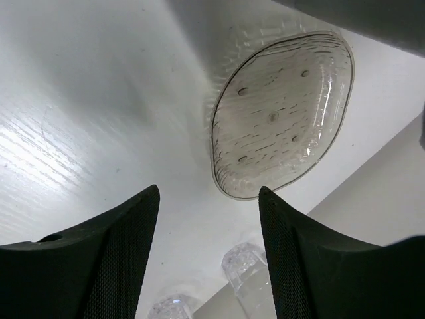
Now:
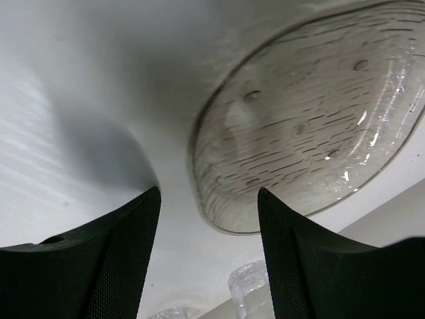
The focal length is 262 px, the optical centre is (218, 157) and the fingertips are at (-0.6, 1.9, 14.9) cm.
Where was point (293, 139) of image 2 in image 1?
[268, 125]
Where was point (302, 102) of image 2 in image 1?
[273, 97]
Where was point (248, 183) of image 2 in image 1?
[240, 159]
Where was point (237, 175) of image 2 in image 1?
[232, 152]
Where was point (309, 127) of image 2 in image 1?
[278, 116]
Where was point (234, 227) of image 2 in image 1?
[232, 193]
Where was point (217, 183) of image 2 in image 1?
[219, 158]
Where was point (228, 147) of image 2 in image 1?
[227, 129]
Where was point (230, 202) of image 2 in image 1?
[227, 175]
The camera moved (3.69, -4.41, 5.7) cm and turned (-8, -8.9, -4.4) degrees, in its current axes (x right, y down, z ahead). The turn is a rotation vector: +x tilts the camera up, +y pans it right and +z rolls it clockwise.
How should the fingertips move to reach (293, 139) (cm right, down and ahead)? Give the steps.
Same point in image 1: (268, 125)
Lens distortion: small
Corrected for the turn = (268, 125) rotated by (8, 8.9, 4.4) degrees = (318, 91)
Parallax in y = 91 - 139 = -48 px
Pixels from centre = 91 - 157 = -66 px
Depth = (focal length * move down - pixels from centre * move ahead) / parallax = (262 * (-4.41) - (-66) * 5.7) / (-48) = (-1155.42 - (-376.2)) / (-48) = -779.22 / (-48) = 16.2 cm
Right of the camera = (x - centre x) * depth / focal length = (293 - 218) * 16.2 / 262 = 4.6 cm
Down from the camera = (y - centre y) * depth / focal length = (139 - 157) * 16.2 / 262 = -1.1 cm
From the fingertips = (right, down, depth) - fingertips = (4.6, -1.1, 16.2) - (-0.6, 1.9, 14.9) = (5.2, -3.0, 1.3) cm
Between the fingers? no
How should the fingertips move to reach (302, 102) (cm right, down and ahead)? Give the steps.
Same point in image 1: (273, 97)
Lens distortion: small
Corrected for the turn = (273, 97) rotated by (8, 8.9, 4.4) degrees = (327, 59)
Parallax in y = 59 - 102 = -43 px
Pixels from centre = 59 - 157 = -98 px
Depth = (focal length * move down - pixels from centre * move ahead) / parallax = (262 * (-4.41) - (-98) * 5.7) / (-43) = (-1155.42 - (-558.6)) / (-43) = -596.82 / (-43) = 13.9 cm
Right of the camera = (x - centre x) * depth / focal length = (302 - 218) * 13.9 / 262 = 4.5 cm
Down from the camera = (y - centre y) * depth / focal length = (102 - 157) * 13.9 / 262 = -2.9 cm
From the fingertips = (right, down, depth) - fingertips = (4.5, -2.9, 13.9) - (-0.6, 1.9, 14.9) = (5.1, -4.8, -1.0) cm
Between the fingers? no
